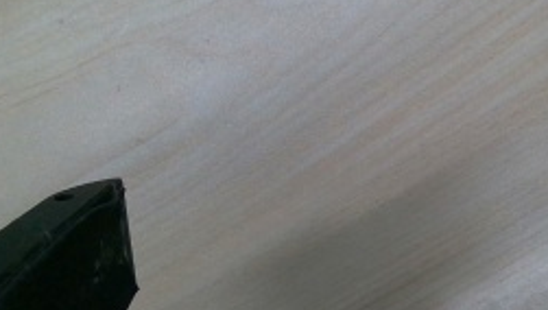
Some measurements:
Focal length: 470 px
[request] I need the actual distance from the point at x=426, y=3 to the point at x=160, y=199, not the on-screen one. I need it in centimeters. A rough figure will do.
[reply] About 10 cm
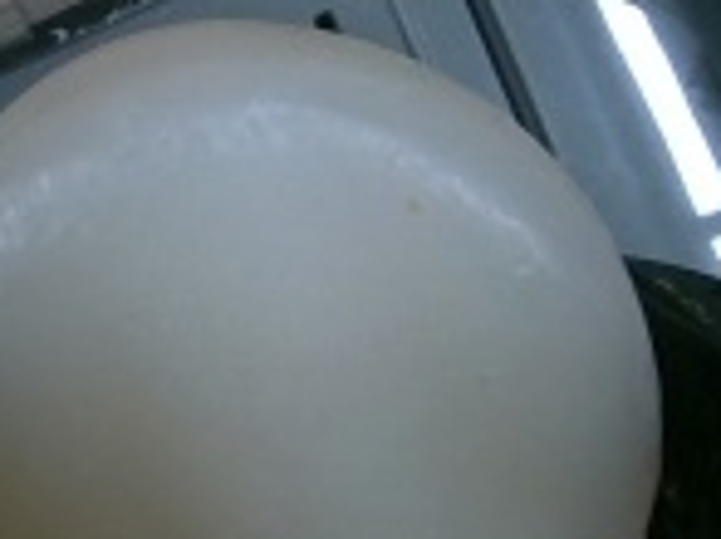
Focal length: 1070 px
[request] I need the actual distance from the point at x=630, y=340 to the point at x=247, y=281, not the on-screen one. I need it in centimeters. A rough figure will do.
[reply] About 3 cm
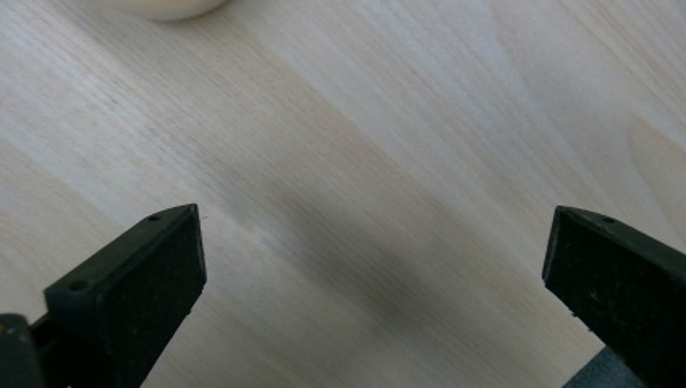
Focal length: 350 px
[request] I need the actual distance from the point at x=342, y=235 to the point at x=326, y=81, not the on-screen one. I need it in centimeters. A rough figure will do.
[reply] About 6 cm
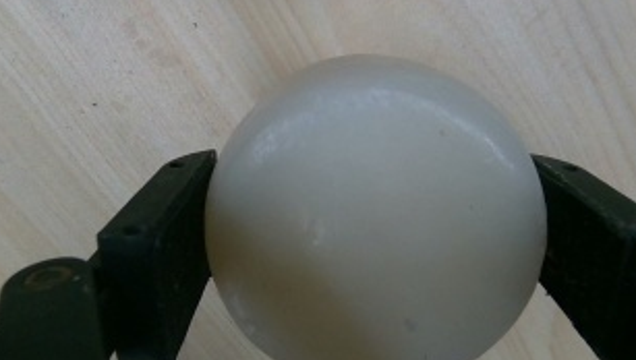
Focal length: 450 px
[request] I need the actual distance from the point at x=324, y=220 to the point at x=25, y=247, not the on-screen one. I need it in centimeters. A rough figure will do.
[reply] About 14 cm
